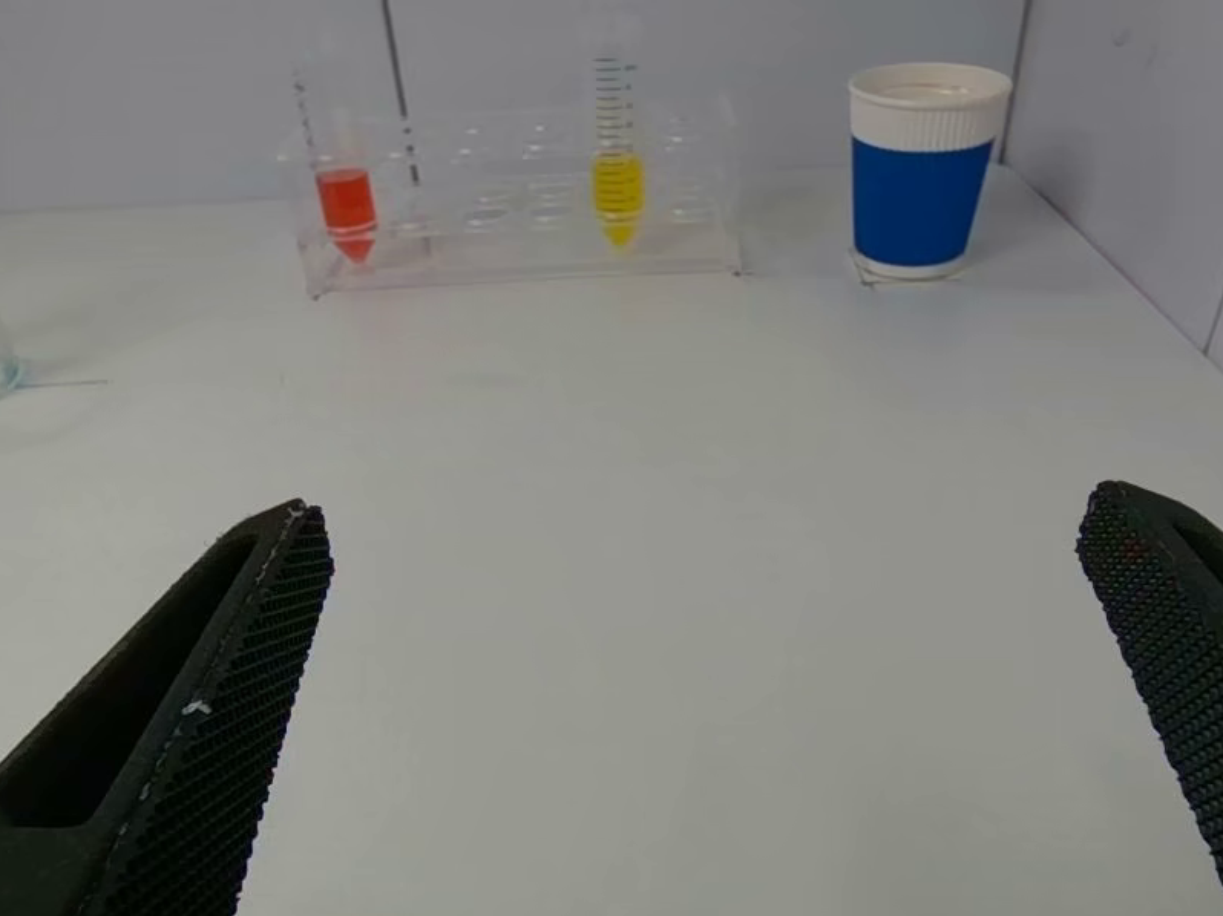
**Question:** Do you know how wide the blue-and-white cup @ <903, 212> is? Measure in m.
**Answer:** The width across the blue-and-white cup @ <903, 212> works out to 0.063 m.

